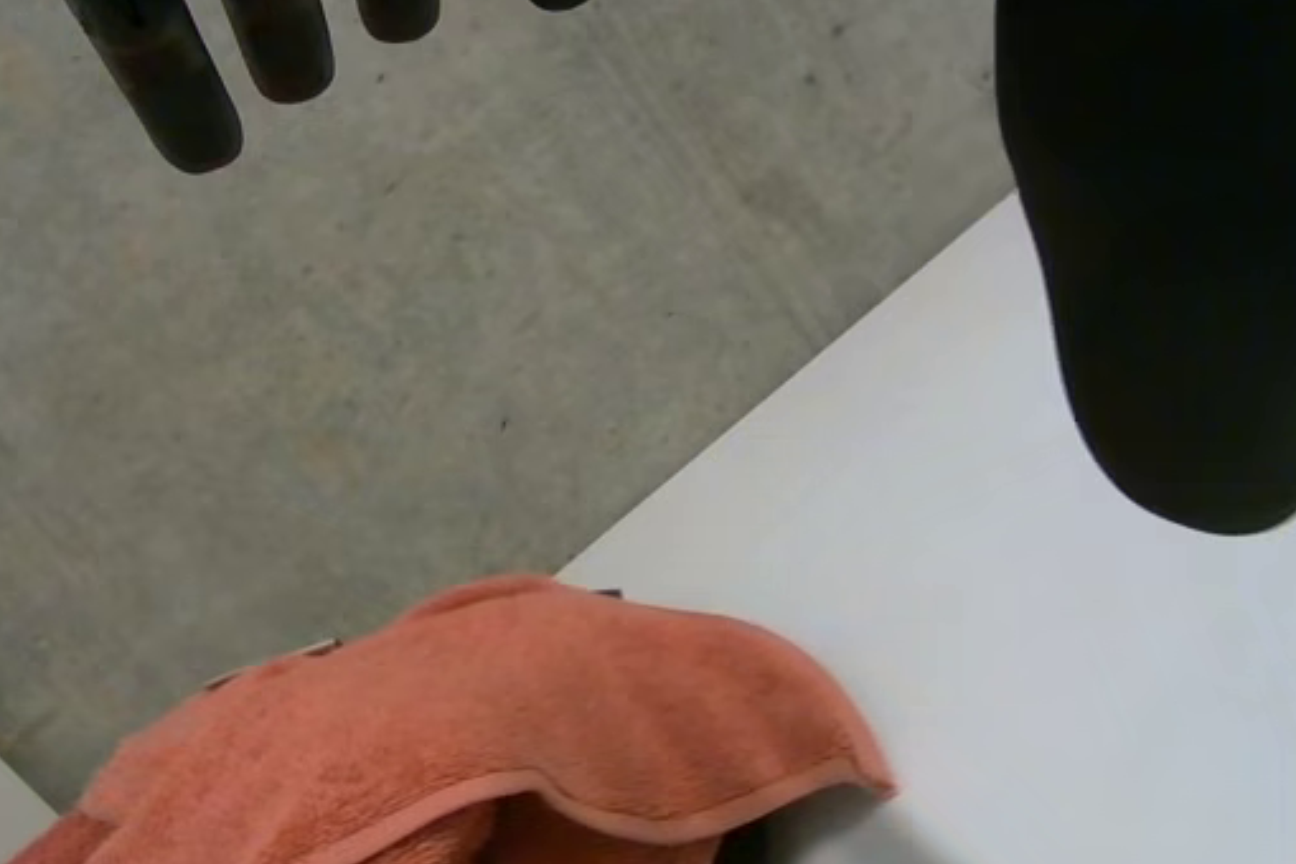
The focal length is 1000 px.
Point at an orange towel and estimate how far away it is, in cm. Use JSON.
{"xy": [461, 791], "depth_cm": 25.7}
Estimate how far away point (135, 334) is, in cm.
59.5
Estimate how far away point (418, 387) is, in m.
0.635
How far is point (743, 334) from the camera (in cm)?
68.3
